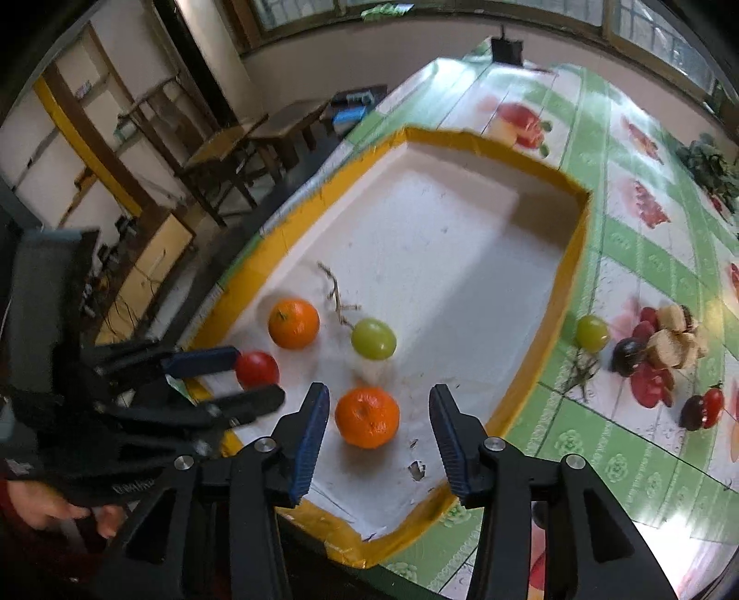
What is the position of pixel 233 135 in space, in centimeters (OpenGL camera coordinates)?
(-72.8, 92.1, -108.6)

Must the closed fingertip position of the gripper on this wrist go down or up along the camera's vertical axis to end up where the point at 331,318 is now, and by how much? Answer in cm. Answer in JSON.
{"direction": "up", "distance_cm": 3.5}

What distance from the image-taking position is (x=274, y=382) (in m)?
0.170

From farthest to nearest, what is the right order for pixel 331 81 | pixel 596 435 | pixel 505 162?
pixel 331 81 → pixel 505 162 → pixel 596 435

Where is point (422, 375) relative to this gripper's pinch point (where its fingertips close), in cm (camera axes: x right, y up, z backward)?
(2.8, -0.1, -4.7)

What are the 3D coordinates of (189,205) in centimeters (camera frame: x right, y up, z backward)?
(-128.2, 76.8, -152.7)

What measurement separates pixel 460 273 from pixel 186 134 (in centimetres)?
164.2

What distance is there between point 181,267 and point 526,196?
172.7 cm

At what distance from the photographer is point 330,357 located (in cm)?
19.1

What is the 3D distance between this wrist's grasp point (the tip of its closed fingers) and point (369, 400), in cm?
2.1

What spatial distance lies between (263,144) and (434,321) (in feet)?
4.154

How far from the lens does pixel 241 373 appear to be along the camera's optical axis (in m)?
0.165

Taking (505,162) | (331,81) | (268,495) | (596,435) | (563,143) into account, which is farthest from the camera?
(331,81)

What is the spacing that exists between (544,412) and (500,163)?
0.201 meters

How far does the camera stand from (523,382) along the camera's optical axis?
0.423ft

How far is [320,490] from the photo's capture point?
153 millimetres

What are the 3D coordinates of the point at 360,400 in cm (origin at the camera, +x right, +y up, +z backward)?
(-0.9, -4.5, -14.9)

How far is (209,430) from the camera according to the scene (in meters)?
0.103

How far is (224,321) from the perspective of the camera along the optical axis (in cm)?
19.4

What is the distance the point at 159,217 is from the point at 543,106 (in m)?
1.749

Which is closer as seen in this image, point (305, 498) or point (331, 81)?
point (305, 498)

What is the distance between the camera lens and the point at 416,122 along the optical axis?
26.3cm

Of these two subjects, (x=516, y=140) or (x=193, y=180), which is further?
(x=193, y=180)

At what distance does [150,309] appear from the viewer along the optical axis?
4.026ft

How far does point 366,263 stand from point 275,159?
1.334m

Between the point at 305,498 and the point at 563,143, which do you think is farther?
the point at 563,143

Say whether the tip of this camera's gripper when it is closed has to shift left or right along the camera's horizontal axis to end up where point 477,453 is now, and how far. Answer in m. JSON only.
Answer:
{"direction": "right", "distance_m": 0.029}
